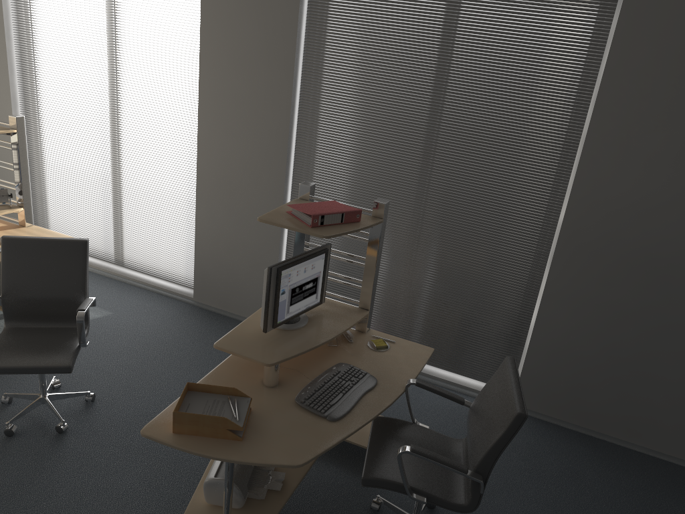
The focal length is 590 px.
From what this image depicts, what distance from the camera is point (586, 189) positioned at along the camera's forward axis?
3.69 meters

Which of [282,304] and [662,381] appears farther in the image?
[662,381]

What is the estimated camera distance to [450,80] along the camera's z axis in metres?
3.87

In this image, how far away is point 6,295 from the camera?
11.7 ft

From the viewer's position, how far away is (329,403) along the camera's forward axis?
9.55 feet

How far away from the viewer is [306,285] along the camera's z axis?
128 inches

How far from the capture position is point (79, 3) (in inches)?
195

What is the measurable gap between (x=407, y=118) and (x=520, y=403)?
220 centimetres

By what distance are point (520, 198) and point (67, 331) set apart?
302 cm

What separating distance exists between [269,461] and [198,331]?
8.10ft

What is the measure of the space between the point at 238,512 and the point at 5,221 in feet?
10.3

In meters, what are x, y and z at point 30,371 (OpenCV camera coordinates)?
(-1.72, 0.63, 3.26)

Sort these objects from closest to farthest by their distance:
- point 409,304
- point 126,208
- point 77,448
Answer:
point 77,448 < point 409,304 < point 126,208

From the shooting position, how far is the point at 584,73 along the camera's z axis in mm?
3564

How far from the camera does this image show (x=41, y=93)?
17.3 ft

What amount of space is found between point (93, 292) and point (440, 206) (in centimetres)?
313

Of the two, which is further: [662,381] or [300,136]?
[300,136]

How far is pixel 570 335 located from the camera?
13.2ft

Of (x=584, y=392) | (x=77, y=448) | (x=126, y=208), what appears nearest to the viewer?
(x=77, y=448)

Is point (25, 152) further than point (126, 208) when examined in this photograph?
No

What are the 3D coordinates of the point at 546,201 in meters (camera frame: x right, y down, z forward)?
(1.33, -0.36, 3.88)

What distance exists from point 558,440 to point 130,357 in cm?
310

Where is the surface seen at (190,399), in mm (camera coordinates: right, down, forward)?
(-695, 655, 2720)
